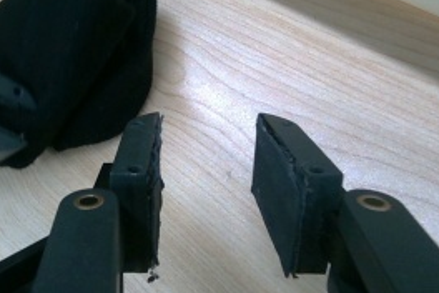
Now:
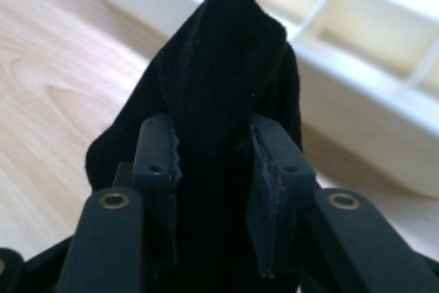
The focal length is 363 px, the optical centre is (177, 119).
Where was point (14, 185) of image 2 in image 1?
hidden
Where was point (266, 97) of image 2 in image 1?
moved
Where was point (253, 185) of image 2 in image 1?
on the gripper
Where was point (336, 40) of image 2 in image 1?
out of view
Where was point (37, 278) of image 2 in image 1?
on the gripper
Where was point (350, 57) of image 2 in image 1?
out of view
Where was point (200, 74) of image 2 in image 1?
moved
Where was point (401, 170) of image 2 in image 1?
out of view
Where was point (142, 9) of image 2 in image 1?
out of view
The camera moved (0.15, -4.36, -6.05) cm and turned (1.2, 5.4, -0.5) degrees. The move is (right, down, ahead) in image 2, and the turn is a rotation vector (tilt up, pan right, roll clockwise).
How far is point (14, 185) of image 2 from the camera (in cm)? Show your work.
In image 1: hidden, so can't triangulate
Depth by eye: about 23.7 cm
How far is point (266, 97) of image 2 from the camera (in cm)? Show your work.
In image 1: it moved, so can't triangulate
Depth by eye: about 10.7 cm
